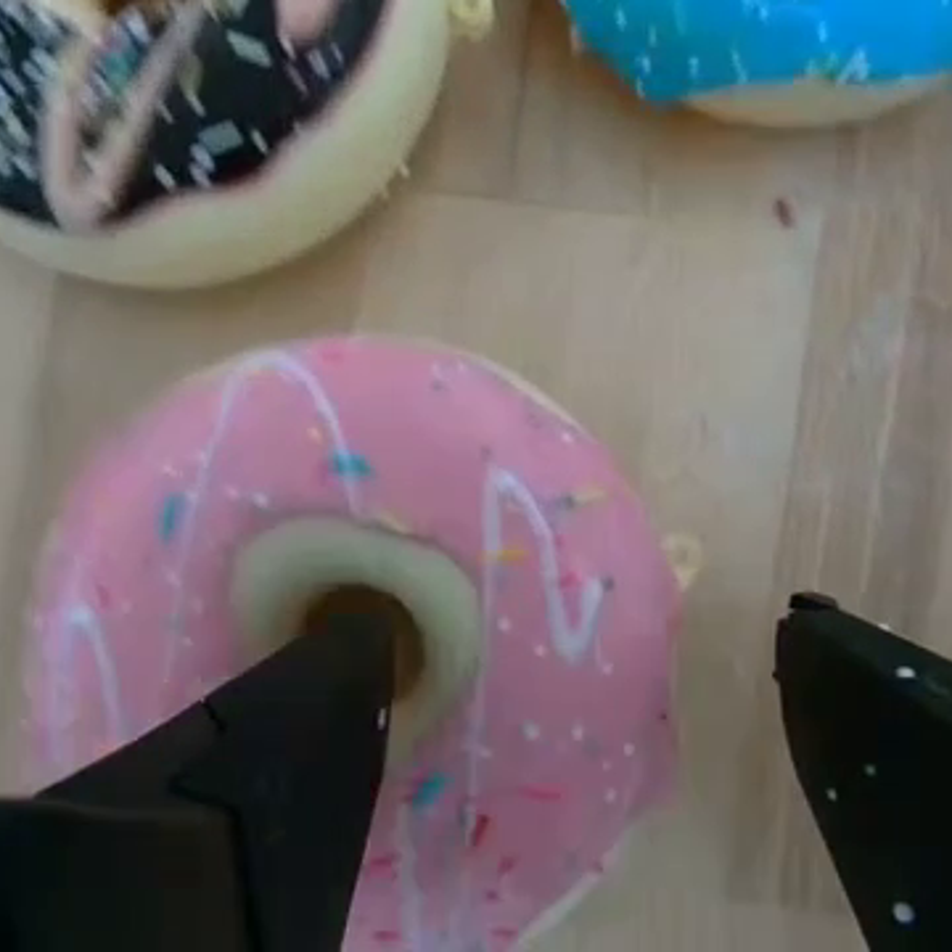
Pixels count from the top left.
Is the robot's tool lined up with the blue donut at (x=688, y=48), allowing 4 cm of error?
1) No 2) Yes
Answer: 1
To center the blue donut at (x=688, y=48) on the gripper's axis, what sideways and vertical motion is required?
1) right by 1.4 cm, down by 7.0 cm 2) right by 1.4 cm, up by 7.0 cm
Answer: 2
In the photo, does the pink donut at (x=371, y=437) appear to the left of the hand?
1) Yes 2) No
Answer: 1
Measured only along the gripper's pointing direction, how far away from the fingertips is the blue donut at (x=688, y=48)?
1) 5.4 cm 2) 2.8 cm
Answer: 2
